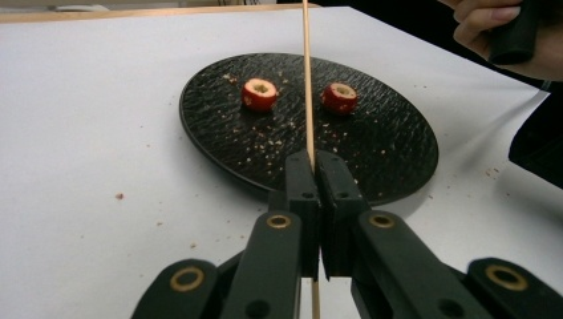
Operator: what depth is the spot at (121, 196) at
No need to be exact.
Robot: About 17 centimeters.
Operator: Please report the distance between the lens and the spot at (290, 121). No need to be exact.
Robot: About 24 centimeters.
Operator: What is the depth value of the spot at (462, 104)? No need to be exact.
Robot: About 35 centimeters.
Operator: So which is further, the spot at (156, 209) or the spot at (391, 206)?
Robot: The spot at (391, 206).
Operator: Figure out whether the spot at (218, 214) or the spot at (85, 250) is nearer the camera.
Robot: The spot at (85, 250).
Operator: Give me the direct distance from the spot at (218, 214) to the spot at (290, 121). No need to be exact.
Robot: About 11 centimeters.
